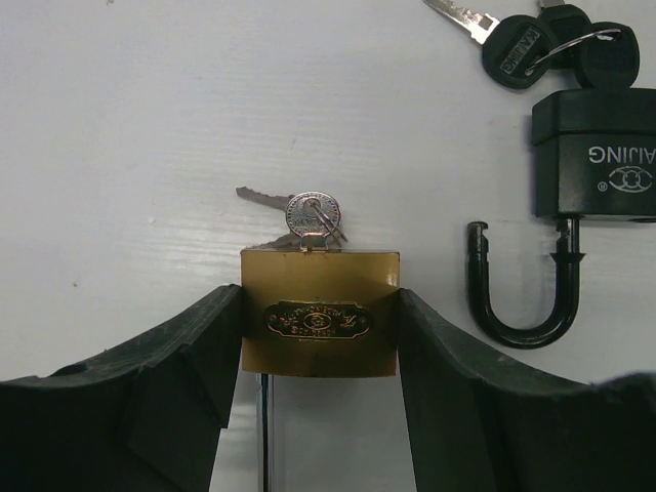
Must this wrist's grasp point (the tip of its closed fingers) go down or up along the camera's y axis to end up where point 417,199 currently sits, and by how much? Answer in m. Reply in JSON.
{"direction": "up", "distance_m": 0.038}

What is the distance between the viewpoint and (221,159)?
0.17 metres

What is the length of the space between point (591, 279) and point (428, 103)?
4.08 inches

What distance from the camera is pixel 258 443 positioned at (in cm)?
16.5

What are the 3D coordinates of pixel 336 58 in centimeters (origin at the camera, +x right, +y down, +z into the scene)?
(0.2, -8.5, 17.7)

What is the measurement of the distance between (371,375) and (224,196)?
3.76 inches

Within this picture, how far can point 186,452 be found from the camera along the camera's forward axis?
8.8 centimetres

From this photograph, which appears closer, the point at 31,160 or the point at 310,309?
the point at 310,309

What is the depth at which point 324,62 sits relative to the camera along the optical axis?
177mm

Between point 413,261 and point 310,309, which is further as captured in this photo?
point 413,261

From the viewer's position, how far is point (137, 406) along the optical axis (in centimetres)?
6.7

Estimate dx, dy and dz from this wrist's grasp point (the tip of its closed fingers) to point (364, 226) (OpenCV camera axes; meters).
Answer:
(0.018, -0.026, 0.022)

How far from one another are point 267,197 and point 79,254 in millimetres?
84

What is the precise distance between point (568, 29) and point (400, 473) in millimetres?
197

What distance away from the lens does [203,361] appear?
0.10 m

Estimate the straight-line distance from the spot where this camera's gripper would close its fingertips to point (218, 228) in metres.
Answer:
0.06

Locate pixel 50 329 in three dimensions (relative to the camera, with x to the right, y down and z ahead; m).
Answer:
(-0.120, 0.034, 0.168)

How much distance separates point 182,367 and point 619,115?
168mm

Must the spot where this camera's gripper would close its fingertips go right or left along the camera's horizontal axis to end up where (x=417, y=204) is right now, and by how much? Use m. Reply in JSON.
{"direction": "right", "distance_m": 0.041}

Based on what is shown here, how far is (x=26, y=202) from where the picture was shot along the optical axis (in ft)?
0.56

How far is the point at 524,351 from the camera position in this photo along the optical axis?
168 millimetres

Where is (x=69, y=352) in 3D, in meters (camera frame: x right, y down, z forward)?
(-0.111, 0.043, 0.168)

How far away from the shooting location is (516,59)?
16.6 centimetres

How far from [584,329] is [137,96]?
218 mm

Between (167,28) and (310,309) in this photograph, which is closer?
(310,309)
